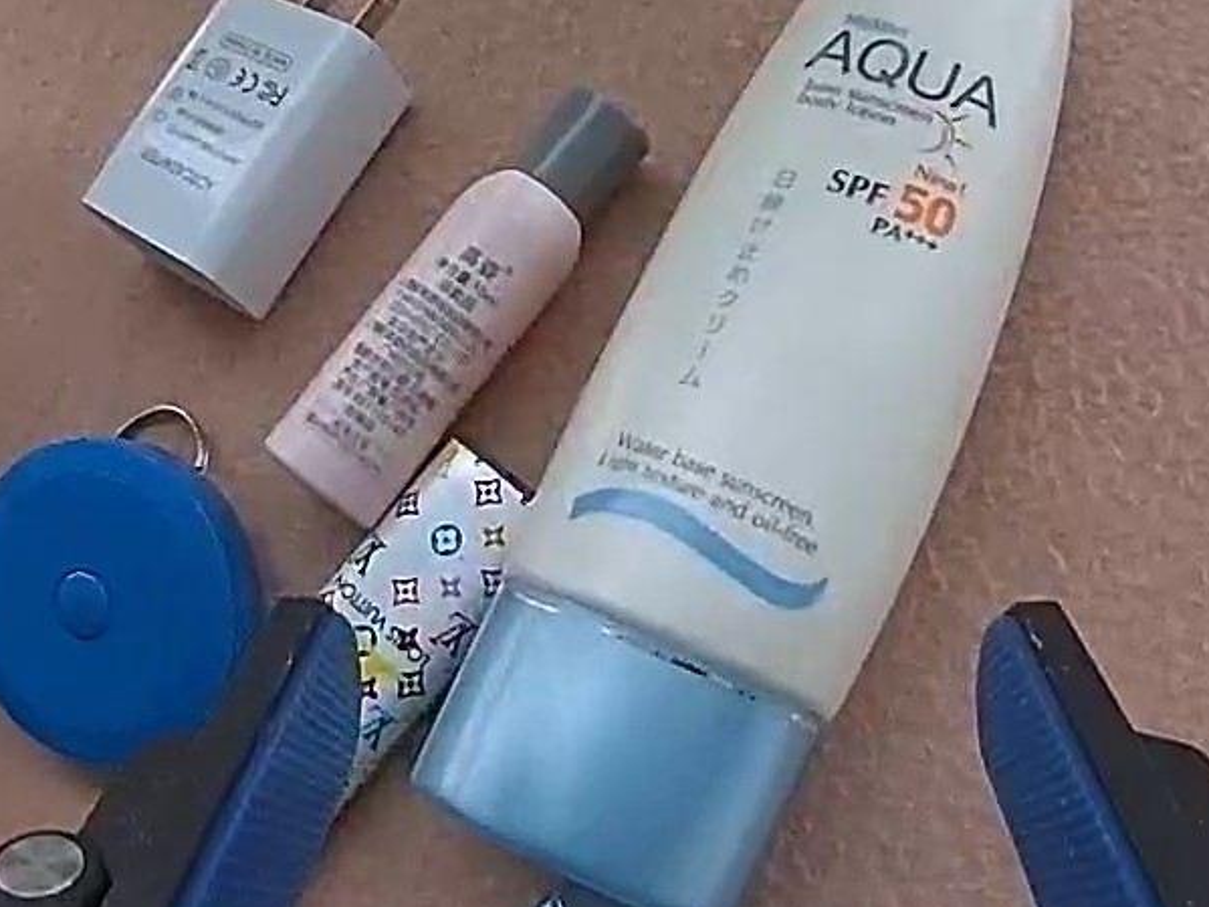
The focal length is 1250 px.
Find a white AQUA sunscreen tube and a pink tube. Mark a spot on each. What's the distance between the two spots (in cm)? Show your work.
White AQUA sunscreen tube: at (778, 354), depth ≈ 14.9 cm
Pink tube: at (455, 299), depth ≈ 17.2 cm
Offset in the image plane ≈ 4.3 cm
Depth offset = 17.2 − 14.9 = 2.3 cm
Total distance = √(offset in the image plane² + depth offset²) = √(4.3² + 2.3²) = 4.9 cm
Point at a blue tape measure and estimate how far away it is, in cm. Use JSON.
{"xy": [105, 594], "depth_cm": 16.5}
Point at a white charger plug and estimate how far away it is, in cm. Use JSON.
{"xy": [253, 152], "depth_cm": 18.5}
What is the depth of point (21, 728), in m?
0.164
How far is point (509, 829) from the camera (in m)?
0.131
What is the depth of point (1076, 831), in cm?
8.4
